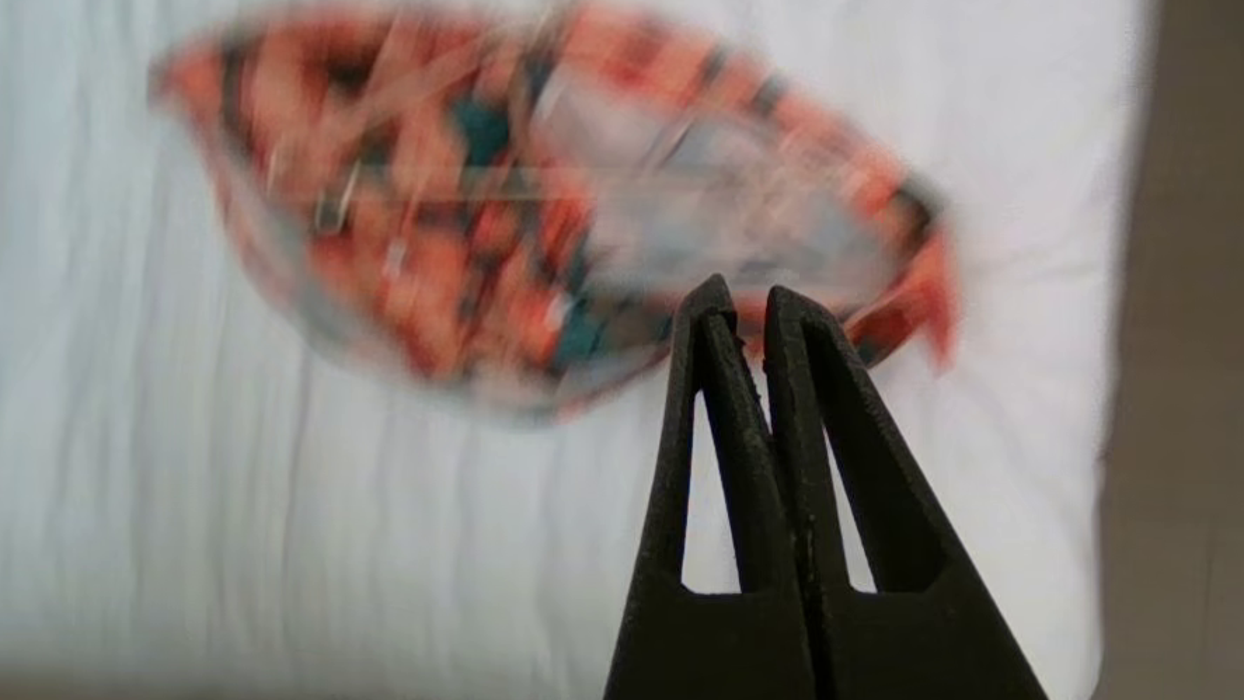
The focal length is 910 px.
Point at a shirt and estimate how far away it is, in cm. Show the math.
Position in the image: (422, 206)
Endpoints: (222, 216), (935, 197)
Size in pixels = sqrt((935 - 222)**2 + (216 - 197)**2) = 713 px
Real size ~ 50.8 cm
Distance = focal length * real size / size in pixels = 910 * 50.8 / 713 = 64.8 cm
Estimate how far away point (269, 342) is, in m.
0.653
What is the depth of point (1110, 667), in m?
1.202
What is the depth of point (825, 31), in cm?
61.0
